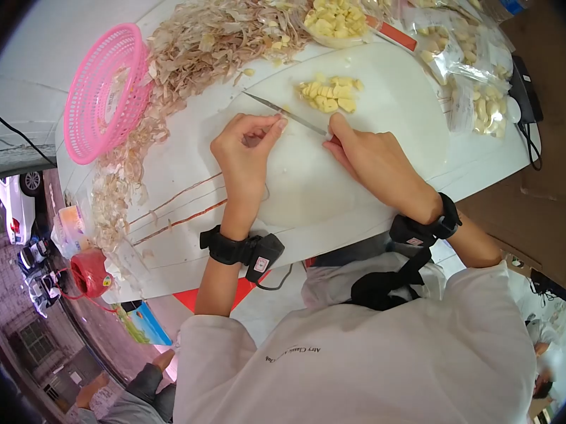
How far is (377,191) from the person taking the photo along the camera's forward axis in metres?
0.21

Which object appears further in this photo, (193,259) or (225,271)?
(193,259)

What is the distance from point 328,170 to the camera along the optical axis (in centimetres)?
26.9

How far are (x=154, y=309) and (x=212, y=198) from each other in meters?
1.34

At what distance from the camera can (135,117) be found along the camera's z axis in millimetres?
261

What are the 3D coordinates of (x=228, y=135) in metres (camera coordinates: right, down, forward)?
(-0.059, -0.082, 0.218)

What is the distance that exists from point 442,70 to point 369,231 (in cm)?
26.9

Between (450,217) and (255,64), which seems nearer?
(450,217)

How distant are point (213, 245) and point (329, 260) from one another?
0.27 meters

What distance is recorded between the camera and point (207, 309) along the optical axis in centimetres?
31.2

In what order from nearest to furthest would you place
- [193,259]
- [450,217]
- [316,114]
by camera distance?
1. [450,217]
2. [316,114]
3. [193,259]

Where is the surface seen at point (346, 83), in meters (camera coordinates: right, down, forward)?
(0.080, -0.166, 0.235)

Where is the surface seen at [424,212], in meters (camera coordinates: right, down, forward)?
(0.157, 0.001, 0.204)

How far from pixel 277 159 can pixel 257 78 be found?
0.408ft

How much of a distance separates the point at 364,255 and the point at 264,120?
0.33m

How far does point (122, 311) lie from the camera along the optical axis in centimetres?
83.4

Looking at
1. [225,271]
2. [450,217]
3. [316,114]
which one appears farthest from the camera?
[225,271]

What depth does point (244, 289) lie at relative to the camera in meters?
0.66

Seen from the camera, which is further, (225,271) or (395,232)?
(225,271)

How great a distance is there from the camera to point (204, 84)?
0.885ft

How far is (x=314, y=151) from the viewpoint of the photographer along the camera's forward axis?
0.27 m

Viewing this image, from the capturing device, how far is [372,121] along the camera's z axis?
9.59 inches

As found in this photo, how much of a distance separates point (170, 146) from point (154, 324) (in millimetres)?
917
